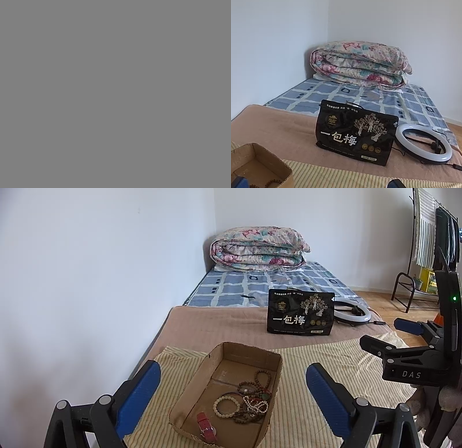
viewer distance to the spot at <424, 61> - 60.2 in
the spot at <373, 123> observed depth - 18.1 in
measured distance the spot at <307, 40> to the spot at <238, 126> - 34.4 in
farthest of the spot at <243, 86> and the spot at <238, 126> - The spot at <243, 86>
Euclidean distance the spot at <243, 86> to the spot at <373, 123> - 22.6 in
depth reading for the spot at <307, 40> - 48.2 in
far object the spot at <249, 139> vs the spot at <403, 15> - The spot at <403, 15>
